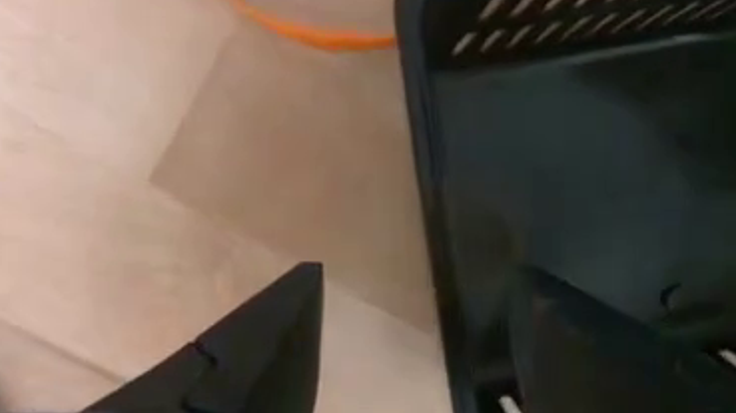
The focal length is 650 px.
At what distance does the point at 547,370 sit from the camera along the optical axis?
93 mm

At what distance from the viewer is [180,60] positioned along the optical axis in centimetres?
15.8

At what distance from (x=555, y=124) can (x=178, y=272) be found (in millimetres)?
105

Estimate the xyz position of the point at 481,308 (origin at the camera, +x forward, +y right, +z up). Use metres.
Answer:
(0.174, 0.030, -0.027)

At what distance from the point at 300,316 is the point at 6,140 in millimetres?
110

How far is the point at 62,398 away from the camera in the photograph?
6.45 inches

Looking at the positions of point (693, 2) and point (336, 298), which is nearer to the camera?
point (693, 2)

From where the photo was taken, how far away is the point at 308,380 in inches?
3.64

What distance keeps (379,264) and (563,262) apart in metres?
0.05

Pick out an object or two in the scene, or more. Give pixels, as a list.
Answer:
- black mesh basket (693, 194)

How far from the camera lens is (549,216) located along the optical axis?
6.83 inches

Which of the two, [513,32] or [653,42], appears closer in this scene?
[513,32]

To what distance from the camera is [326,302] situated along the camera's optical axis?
0.17 m

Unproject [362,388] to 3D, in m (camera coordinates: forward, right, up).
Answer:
(0.173, -0.002, -0.048)

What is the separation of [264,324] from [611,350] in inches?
1.63

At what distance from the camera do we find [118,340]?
0.16m

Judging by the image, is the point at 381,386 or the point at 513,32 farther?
the point at 381,386

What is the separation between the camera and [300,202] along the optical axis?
165 mm
